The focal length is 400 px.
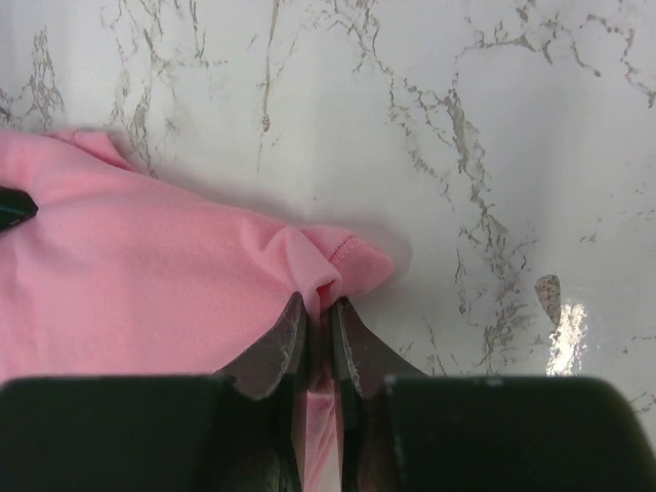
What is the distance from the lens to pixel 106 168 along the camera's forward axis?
183 mm

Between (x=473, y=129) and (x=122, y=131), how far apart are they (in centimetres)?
16.5

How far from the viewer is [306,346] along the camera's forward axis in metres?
0.119

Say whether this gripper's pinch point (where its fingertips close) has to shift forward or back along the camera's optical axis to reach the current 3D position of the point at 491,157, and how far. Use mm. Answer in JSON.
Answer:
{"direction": "back", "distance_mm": 20}

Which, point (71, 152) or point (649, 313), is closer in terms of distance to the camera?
point (649, 313)

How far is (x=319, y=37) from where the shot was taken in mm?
152

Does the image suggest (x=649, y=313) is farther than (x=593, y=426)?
Yes

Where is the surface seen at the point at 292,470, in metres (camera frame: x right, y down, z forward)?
(-0.007, 0.047, 0.083)

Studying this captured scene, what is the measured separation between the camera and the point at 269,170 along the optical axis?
0.538ft

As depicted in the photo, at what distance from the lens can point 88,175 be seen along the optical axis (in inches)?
7.19

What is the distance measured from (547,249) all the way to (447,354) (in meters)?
0.048

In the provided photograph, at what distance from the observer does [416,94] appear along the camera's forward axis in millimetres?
138

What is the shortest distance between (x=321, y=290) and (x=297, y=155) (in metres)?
0.057

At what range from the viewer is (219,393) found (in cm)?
3.9

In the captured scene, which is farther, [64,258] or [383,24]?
[64,258]

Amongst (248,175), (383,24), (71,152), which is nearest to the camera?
(383,24)

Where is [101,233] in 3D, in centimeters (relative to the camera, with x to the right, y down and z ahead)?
(-10.1, -0.6, 17.9)

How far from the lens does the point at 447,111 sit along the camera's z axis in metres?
0.134

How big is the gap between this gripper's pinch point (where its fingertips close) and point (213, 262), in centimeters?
4.6

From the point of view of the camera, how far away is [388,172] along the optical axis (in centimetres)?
14.4

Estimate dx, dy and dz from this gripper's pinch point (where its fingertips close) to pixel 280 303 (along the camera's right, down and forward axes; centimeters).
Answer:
(-1.5, 0.1, 0.2)

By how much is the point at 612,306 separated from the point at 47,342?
248 millimetres

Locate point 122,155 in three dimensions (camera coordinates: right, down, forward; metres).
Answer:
(-0.102, -0.046, 0.199)

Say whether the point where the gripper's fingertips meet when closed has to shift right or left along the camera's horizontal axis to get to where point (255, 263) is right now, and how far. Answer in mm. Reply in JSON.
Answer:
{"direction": "left", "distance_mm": 25}

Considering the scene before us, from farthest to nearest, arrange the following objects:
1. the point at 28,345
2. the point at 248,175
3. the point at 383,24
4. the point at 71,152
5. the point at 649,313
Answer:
the point at 28,345, the point at 71,152, the point at 248,175, the point at 383,24, the point at 649,313

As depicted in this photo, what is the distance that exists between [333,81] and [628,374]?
0.136 m

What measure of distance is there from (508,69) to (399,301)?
3.32 inches
